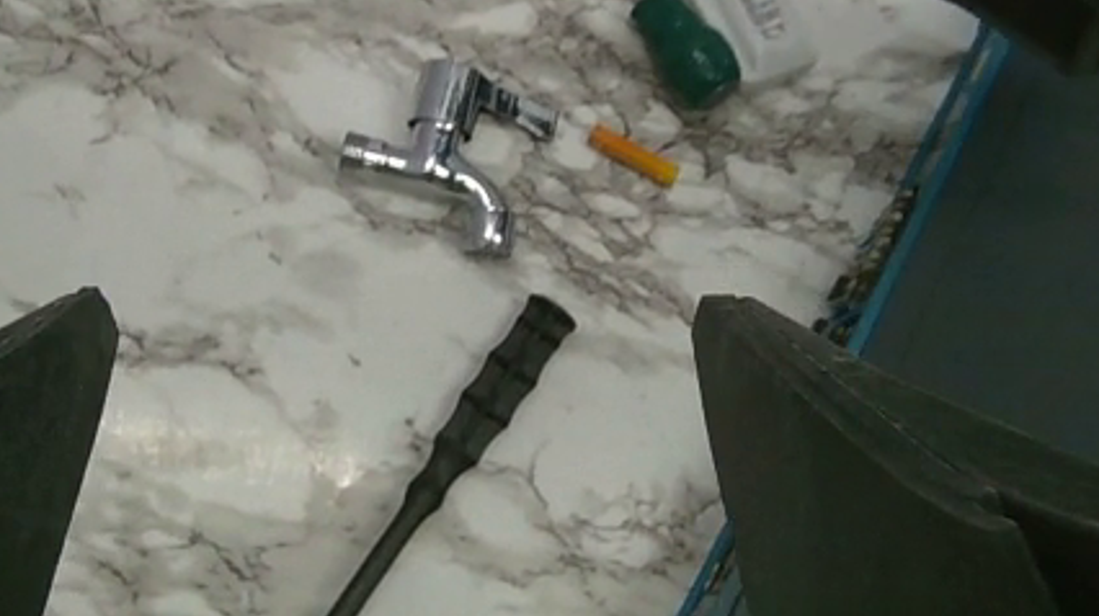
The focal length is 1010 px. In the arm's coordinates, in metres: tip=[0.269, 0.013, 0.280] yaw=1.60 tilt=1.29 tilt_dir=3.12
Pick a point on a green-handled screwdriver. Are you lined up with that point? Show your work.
Green-handled screwdriver: pixel (695, 60)
Spot straight below the gripper: (331, 514)
Gap right in the picture: about 0.153 m
Gap up in the picture: about 0.196 m
Picture right, in the arm's axes = (cos(yaw), sin(yaw)) = (cos(1.60), sin(1.60)) = (-0.029, 1.000)
Picture up, in the arm's axes = (-sin(yaw), cos(yaw)) = (-1.000, -0.029)
Move = gap right * picture right + gap up * picture up = 0.153 * (-0.029, 1.000) + 0.196 * (-1.000, -0.029) = (-0.200, 0.147) m
Goal = tip + move = (0.269, 0.013) + (-0.200, 0.147) = (0.069, 0.160) m
Distance to move = sqrt((-0.200)^2 + 0.147^2) = 0.248 m
Lined up (within 0.02 m)? 0.248 >= 0.02, so no
